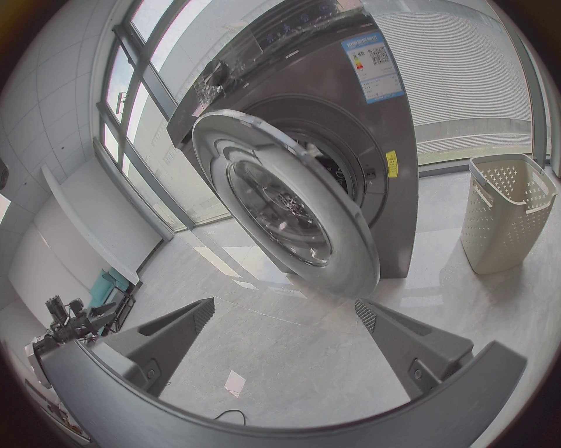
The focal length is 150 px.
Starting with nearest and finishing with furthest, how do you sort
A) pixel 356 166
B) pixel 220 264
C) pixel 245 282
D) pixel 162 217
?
pixel 356 166 → pixel 245 282 → pixel 220 264 → pixel 162 217

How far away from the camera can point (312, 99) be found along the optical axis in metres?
0.217

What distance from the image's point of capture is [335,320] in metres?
0.499

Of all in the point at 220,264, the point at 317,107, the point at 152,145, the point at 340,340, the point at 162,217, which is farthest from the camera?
the point at 162,217

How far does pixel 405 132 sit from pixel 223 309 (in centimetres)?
107.7

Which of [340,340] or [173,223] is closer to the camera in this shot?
[340,340]

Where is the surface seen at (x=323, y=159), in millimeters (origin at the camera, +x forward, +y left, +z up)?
(323, -96, 144)

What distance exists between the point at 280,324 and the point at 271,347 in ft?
0.356

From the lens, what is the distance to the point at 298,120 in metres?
0.258

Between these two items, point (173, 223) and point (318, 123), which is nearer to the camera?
point (318, 123)

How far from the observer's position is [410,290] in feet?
1.391

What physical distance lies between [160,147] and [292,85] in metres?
1.997

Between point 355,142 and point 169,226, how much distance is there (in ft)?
11.990

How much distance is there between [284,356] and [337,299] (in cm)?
31.4

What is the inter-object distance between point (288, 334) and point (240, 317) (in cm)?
30.6

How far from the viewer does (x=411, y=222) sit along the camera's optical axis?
30.1 centimetres

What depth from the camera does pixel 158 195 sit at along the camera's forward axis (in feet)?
6.361

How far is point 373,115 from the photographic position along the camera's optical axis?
19.6 centimetres

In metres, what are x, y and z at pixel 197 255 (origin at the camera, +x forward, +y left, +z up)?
(1.558, 0.953, -0.374)

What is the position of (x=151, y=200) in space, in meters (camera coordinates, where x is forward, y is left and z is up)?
(2.355, 2.505, 0.435)

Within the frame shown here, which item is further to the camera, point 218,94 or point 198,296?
point 198,296

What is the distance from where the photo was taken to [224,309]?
80.3 cm

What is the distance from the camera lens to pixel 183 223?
7.525 feet
